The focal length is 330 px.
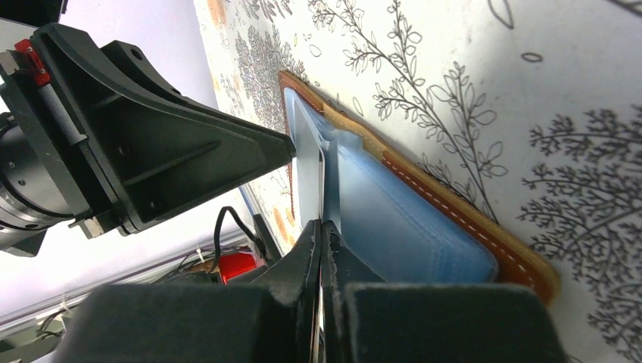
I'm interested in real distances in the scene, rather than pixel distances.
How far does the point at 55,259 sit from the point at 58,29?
639 millimetres

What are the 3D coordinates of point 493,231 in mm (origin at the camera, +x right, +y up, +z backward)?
(40, -11, -77)

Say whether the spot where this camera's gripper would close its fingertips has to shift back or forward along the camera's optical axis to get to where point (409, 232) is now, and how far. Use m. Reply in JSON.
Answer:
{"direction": "back", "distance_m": 0.052}

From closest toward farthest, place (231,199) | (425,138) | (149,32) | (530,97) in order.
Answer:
(530,97) < (425,138) < (149,32) < (231,199)

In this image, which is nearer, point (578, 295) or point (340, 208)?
point (578, 295)

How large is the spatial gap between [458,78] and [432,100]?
0.033ft

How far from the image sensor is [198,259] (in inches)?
28.60

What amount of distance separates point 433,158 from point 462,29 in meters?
0.034

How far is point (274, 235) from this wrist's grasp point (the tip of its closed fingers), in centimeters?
25.5

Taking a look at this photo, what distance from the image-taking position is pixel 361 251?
0.128m

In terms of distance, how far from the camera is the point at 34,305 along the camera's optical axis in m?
0.647

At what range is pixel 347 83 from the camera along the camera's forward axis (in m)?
0.121

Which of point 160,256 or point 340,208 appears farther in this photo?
point 160,256

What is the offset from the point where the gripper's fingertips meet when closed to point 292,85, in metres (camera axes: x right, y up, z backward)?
(-0.015, 0.069, -0.015)

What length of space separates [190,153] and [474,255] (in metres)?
0.135

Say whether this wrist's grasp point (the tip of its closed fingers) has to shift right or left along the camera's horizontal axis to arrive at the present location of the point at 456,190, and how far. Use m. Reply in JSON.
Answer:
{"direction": "right", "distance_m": 0.036}

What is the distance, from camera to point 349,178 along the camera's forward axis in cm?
12.1

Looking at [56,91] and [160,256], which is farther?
[160,256]

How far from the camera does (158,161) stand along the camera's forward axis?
16.3cm

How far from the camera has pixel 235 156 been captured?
16.4 centimetres

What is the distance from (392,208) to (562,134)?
0.170 feet

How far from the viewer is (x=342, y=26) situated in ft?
0.366

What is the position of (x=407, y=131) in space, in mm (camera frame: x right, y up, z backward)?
(25, 16, -98)

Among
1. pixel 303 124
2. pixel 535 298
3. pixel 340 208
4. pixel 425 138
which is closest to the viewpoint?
pixel 535 298

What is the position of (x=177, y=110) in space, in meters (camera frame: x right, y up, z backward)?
(-0.070, 0.035, -0.155)

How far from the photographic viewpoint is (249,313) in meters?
0.031

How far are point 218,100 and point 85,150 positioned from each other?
33.7 cm
